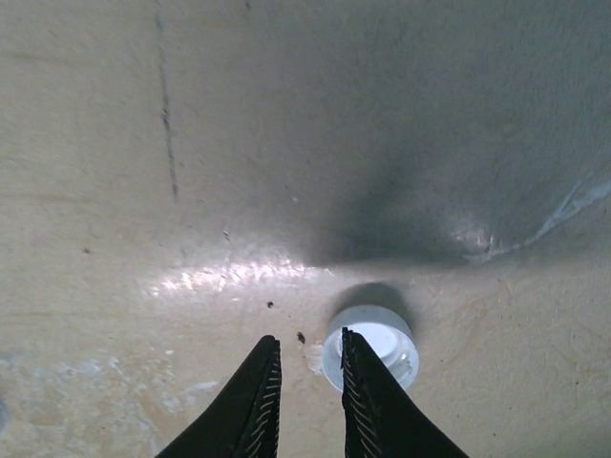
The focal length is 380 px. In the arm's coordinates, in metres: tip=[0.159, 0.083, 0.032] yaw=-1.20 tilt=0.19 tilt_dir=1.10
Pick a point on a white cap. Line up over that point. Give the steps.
White cap: at (383, 328)
Spot straight below the gripper: (323, 291)
Gap right in the image ≈ 0.021 m
Gap up in the image ≈ -0.010 m
Image right, in the arm's axes = (cos(yaw), sin(yaw)) = (cos(-1.20), sin(-1.20)) = (0.362, -0.932)
Image up, in the arm's axes = (-sin(yaw), cos(yaw)) = (0.932, 0.362)
Move = gap right × image right + gap up × image up = 0.021 × (0.362, -0.932) + (-0.010) × (0.932, 0.362) = (-0.002, -0.023) m
Target = tip + move = (0.159, 0.083) + (-0.002, -0.023) = (0.157, 0.060) m
Distance to move = √((-0.002)² + (-0.023)²) = 0.023 m
Lined up already (within 0.02 m)? 0.023 ≥ 0.02, so no
